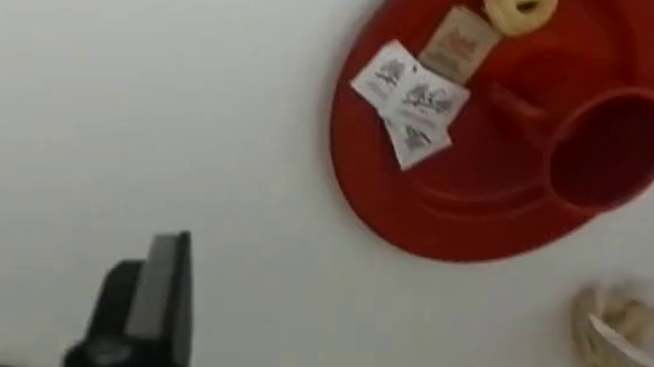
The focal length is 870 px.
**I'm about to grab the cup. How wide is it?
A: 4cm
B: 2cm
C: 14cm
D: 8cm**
D

